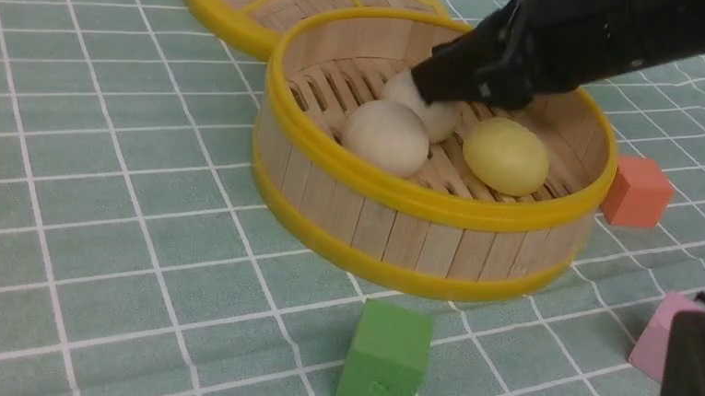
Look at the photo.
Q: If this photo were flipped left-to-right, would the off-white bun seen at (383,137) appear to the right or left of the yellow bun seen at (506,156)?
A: Right
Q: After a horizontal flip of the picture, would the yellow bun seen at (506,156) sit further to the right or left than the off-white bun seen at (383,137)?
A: Left
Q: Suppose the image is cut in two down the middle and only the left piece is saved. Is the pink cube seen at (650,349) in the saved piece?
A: No
